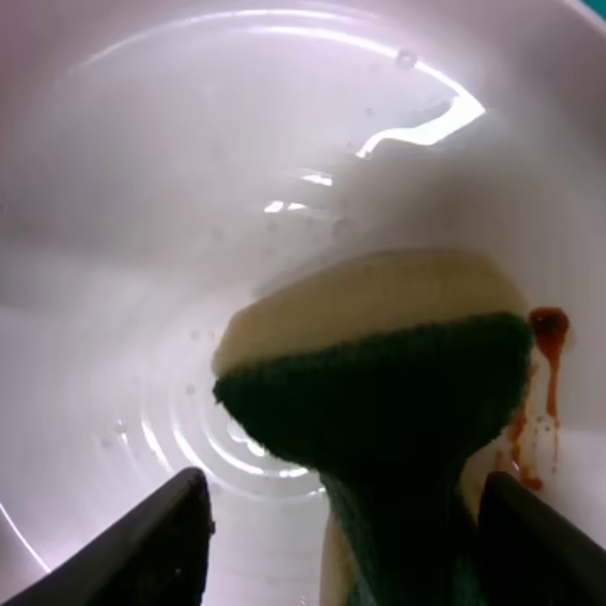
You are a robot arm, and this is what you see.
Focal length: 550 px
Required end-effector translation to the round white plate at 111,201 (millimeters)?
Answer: left by 50mm, up by 42mm, forward by 43mm
